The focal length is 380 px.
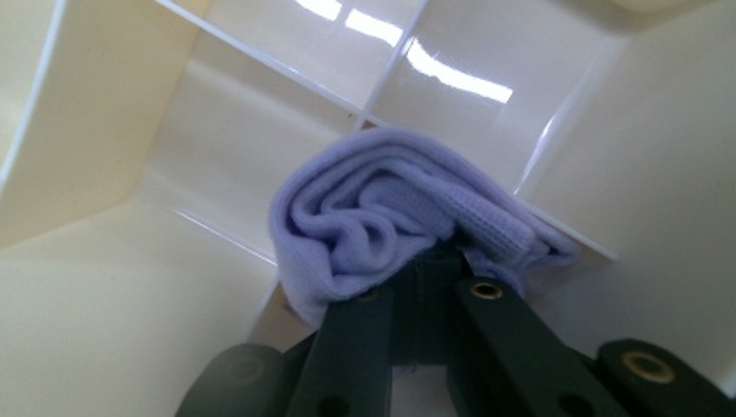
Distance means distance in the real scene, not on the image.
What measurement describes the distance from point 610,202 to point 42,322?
11.9cm

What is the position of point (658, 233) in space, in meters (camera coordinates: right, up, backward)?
(0.053, -0.005, -0.068)

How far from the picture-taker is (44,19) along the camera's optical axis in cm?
11.1

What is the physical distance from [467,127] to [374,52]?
0.036 meters

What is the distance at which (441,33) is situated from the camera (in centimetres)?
11.0

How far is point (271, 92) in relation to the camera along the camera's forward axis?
115mm

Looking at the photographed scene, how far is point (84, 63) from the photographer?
76 mm

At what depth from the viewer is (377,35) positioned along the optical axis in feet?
0.362

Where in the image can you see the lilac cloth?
[382, 226]

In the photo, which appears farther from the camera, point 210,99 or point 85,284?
point 210,99

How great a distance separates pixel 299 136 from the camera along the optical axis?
0.118 metres

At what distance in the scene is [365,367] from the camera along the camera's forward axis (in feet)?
0.171

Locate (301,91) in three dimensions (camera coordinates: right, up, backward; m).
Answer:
(-0.020, 0.036, -0.115)

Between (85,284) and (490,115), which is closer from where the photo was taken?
(85,284)

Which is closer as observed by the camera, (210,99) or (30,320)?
(30,320)

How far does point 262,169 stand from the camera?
0.394ft

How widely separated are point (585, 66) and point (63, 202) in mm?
146
